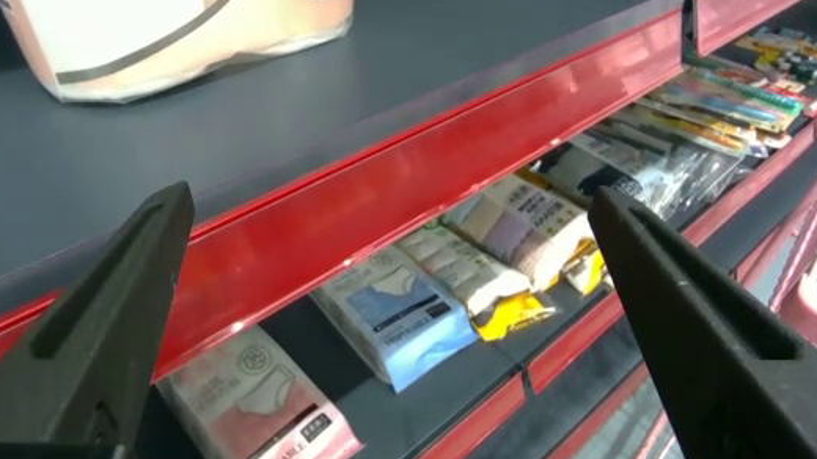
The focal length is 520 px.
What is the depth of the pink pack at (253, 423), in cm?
49.6
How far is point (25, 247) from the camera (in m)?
0.161
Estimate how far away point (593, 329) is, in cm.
67.0
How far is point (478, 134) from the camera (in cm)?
23.4
